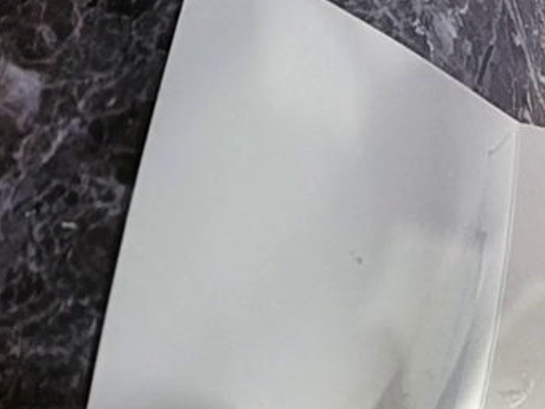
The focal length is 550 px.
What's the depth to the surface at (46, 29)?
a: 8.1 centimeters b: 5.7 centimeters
a
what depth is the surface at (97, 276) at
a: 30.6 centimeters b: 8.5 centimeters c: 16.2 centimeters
b
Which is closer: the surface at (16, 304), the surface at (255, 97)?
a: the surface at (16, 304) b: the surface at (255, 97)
a
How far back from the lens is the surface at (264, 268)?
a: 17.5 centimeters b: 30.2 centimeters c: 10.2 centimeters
c
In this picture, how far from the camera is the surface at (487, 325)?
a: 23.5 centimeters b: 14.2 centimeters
b
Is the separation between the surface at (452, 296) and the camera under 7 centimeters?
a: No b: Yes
a
